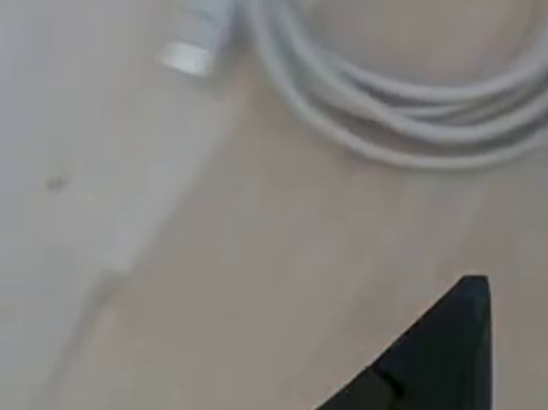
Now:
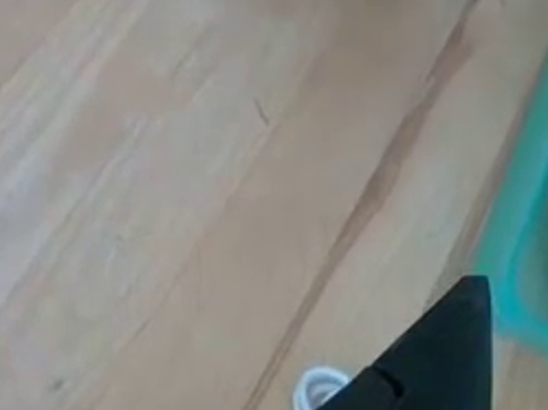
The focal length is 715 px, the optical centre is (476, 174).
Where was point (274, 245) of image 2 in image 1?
out of view
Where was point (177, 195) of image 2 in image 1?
out of view
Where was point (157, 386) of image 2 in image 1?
out of view
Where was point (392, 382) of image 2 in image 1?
on the gripper
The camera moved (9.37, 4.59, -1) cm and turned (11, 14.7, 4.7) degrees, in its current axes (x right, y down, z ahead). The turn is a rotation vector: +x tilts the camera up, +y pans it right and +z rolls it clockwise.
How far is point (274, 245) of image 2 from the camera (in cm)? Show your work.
In image 1: out of view, so can't triangulate
Depth ≈ 29.2 cm
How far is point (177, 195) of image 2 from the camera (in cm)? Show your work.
In image 1: out of view, so can't triangulate
Depth ≈ 28.3 cm
